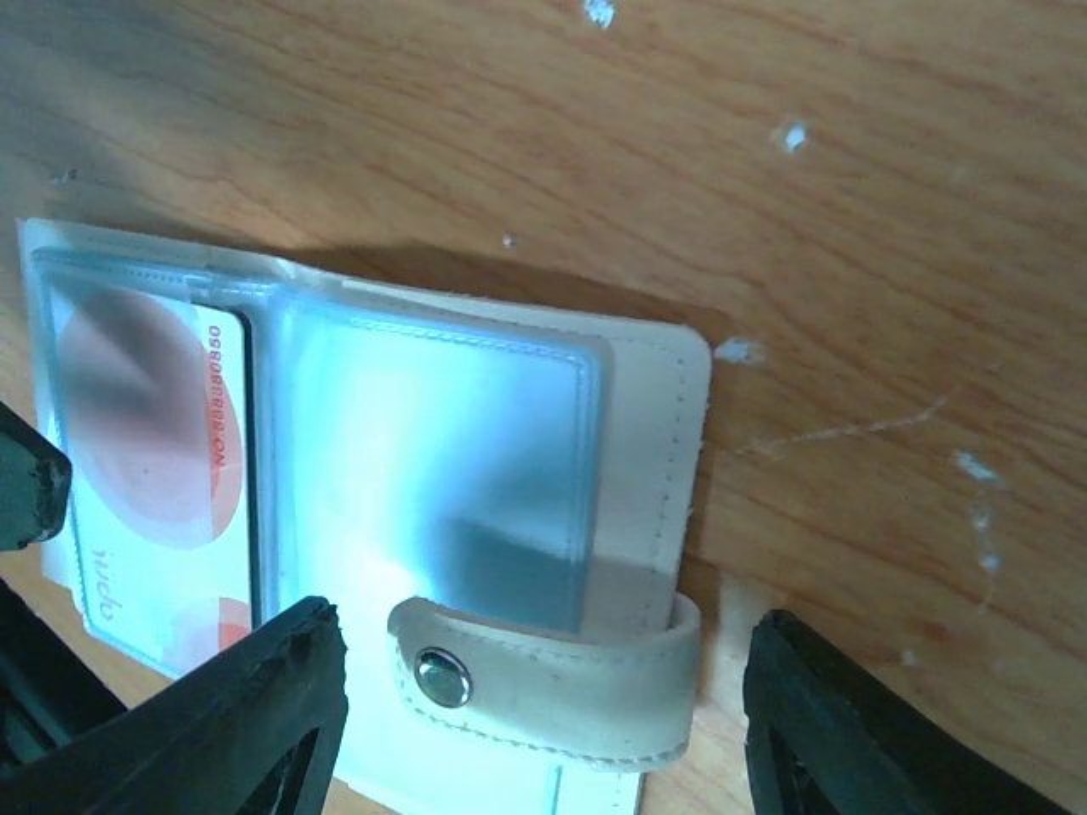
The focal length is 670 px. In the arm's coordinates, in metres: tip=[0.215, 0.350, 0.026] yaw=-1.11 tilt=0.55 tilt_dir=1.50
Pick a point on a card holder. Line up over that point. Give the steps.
Card holder: pixel (473, 466)
Spot straight below the gripper: (553, 630)
Gap right in the picture ≈ -0.016 m
Gap up in the picture ≈ 0.021 m
Picture right, in the arm's axes = (cos(yaw), sin(yaw)) = (cos(-1.11), sin(-1.11)) = (0.445, -0.896)
Picture up, in the arm's axes = (-sin(yaw), cos(yaw)) = (0.896, 0.445)
Move = gap right * picture right + gap up * picture up = -0.016 * (0.445, -0.896) + 0.021 * (0.896, 0.445) = (0.012, 0.024) m
New position = tip + move = (0.215, 0.350) + (0.012, 0.024) = (0.227, 0.374) m
Distance to move = sqrt(0.012^2 + 0.024^2) = 0.027 m
Already lined up (within 0.02 m)? 0.027 >= 0.02, so no
